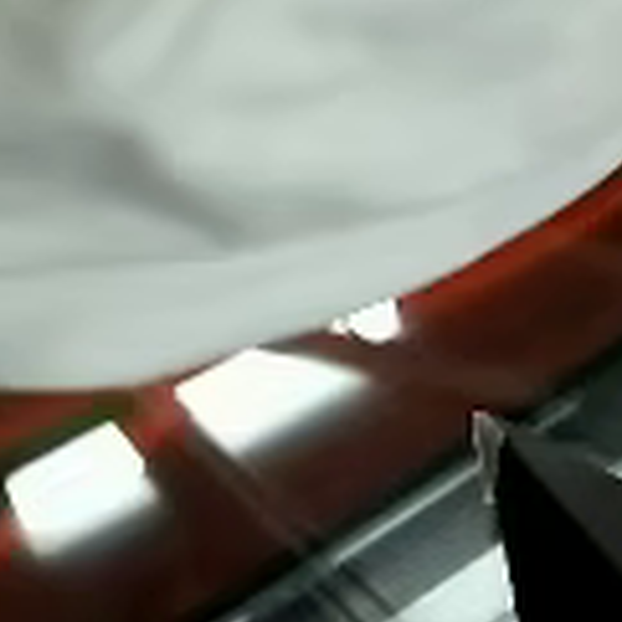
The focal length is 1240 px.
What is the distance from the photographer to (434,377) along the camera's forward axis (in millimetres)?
425

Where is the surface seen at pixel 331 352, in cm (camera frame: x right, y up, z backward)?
(0.6, -1.3, -39.4)

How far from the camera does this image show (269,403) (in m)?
0.387

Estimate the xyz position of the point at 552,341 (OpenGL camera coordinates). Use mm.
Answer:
(87, -11, -455)

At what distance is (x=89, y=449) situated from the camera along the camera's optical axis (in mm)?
357

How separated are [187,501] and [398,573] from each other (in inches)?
3.71

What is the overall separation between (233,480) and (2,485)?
0.078 metres

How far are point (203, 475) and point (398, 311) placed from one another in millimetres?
83

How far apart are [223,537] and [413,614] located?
0.278 ft

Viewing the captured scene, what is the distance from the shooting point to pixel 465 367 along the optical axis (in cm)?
43.3

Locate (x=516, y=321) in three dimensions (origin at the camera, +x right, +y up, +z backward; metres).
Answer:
(0.072, -0.004, -0.439)

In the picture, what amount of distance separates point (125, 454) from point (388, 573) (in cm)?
12.0

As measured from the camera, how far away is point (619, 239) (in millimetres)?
455

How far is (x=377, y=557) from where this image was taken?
435mm

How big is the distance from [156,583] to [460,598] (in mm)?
120

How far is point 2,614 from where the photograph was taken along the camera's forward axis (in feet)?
1.192

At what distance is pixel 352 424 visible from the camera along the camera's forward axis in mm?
411

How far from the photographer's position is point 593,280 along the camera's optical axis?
17.90 inches
